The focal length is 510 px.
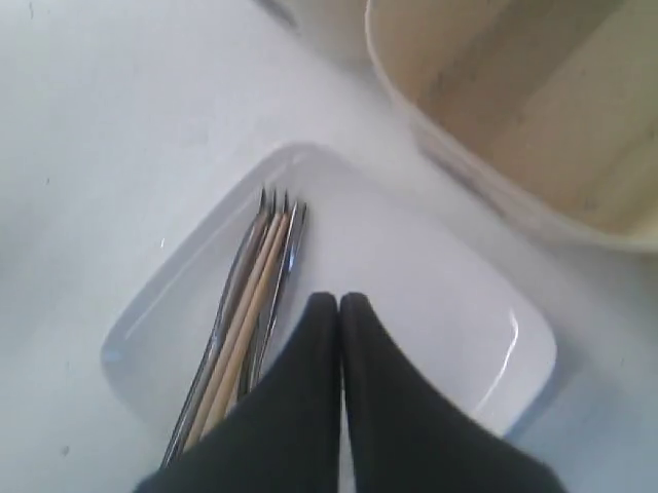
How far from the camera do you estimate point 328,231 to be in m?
0.341

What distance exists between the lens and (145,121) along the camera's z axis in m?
0.375

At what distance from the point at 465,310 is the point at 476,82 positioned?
0.499 ft

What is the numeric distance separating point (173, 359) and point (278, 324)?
0.255ft

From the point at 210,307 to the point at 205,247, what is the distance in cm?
4.2

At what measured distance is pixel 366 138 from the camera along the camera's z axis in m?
0.348

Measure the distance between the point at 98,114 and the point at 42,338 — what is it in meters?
0.169

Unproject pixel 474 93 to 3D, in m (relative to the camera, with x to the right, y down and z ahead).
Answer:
(0.099, -0.089, 0.343)

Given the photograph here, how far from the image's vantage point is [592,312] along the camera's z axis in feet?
1.018

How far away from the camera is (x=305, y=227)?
0.344 m

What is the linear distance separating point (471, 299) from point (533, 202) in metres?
0.071

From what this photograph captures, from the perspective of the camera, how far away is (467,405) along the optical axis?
1.030 ft

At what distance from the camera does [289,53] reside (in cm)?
36.4

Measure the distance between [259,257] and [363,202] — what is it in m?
0.080

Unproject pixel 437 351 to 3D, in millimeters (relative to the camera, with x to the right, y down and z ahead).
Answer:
(69, 80, 320)

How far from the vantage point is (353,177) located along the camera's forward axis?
344mm

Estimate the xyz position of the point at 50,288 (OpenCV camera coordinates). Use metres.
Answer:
(-0.201, 0.046, 0.372)

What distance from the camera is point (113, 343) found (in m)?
0.359
